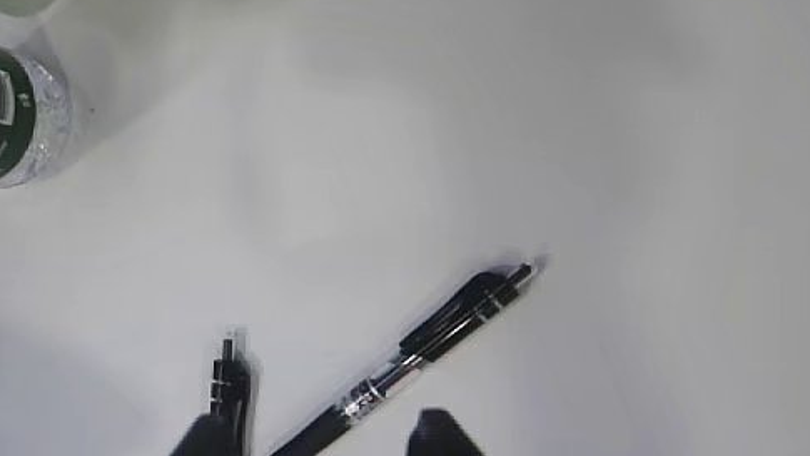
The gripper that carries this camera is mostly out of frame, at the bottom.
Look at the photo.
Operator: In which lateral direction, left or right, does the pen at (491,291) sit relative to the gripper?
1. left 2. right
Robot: 2
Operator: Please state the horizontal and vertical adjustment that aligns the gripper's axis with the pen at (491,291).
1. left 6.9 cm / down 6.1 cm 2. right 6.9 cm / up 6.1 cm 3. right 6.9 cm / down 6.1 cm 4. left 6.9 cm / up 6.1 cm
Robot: 3
